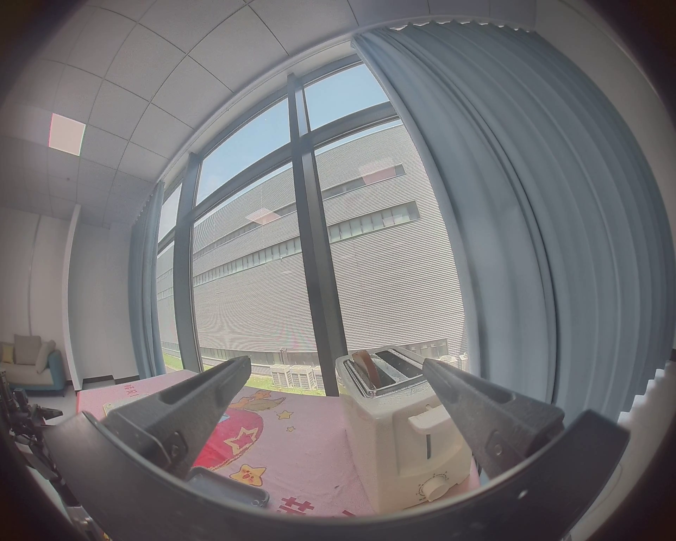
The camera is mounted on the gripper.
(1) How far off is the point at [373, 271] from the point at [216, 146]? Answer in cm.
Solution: 194.4 cm
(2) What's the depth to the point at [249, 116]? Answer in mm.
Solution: 1214 mm
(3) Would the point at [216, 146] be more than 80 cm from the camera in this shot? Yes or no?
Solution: yes
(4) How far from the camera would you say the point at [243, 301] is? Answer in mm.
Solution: 991 mm
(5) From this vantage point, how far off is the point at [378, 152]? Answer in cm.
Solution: 73.5 cm
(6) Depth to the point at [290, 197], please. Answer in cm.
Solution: 88.4 cm
